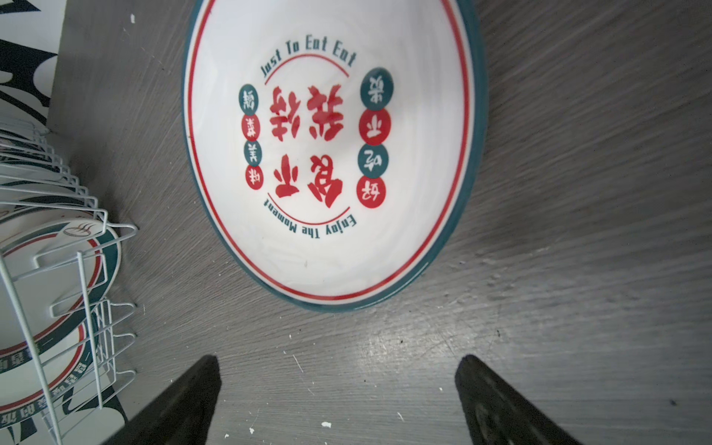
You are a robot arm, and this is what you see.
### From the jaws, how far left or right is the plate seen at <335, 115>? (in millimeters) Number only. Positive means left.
+6

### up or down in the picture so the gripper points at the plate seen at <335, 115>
up

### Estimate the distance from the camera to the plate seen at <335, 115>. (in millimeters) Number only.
141

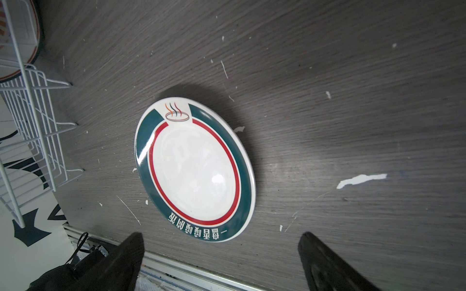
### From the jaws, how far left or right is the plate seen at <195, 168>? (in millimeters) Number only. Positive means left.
+40

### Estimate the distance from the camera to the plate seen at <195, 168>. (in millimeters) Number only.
209

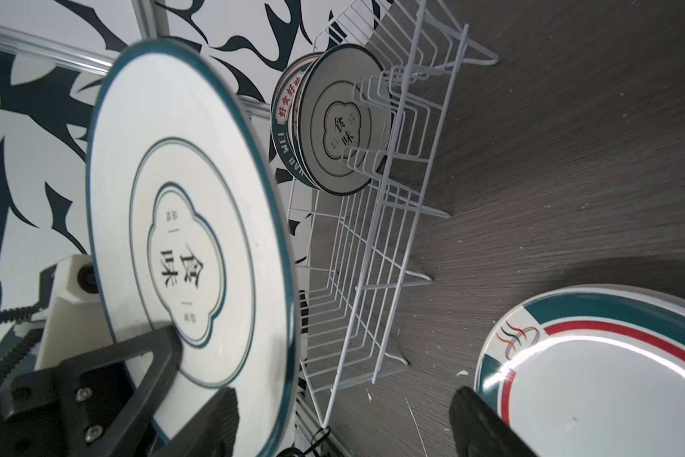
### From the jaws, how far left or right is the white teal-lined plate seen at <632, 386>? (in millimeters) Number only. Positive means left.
-153

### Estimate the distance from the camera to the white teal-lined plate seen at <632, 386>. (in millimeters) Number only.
156

